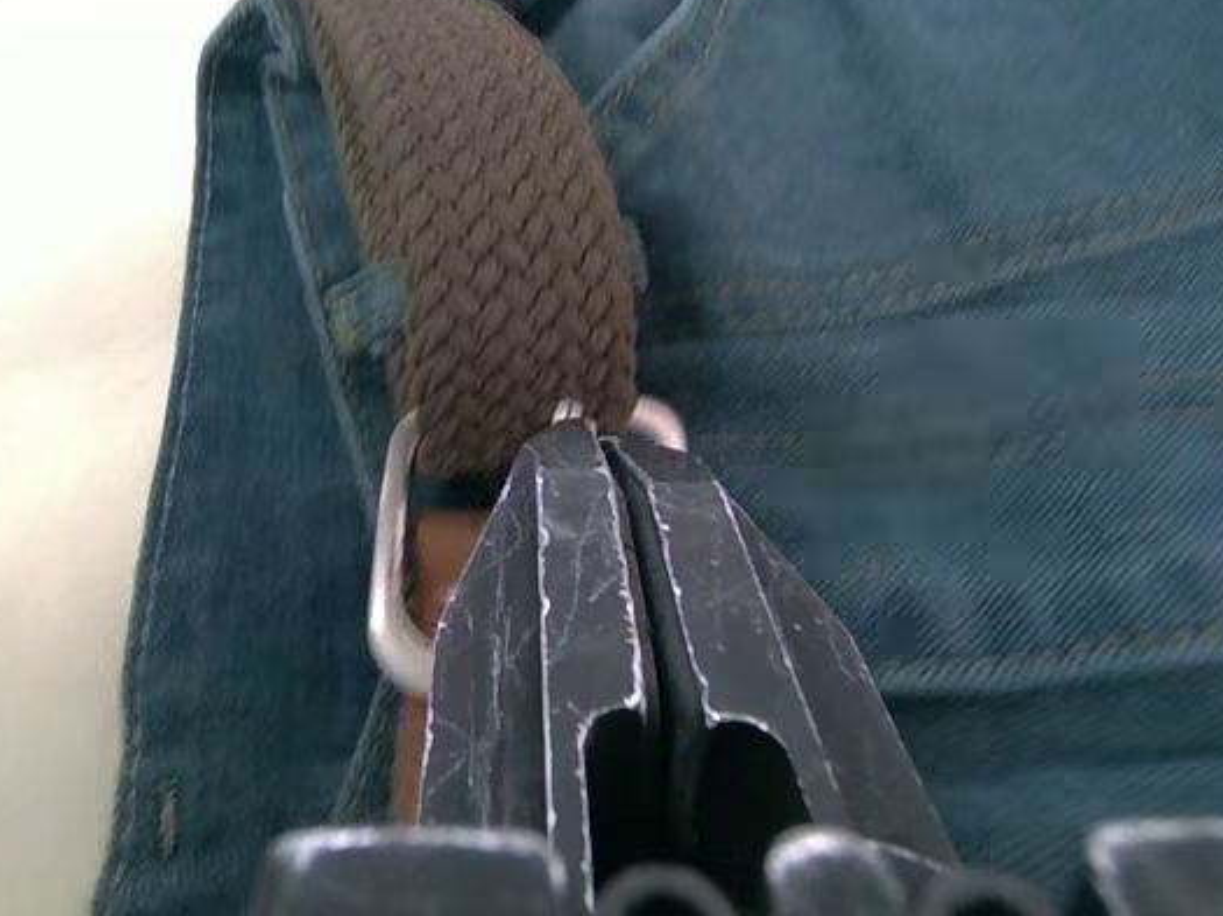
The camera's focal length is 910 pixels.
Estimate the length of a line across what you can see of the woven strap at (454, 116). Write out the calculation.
True span ≈ 3.5 cm
Endpoints: (339, 145), (572, 87)
Apparent span = sqrt((572 - 339)^2 + (145 - 87)^2) = 240 px
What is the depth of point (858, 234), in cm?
16.0
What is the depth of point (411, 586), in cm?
10.5
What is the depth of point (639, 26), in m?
0.193
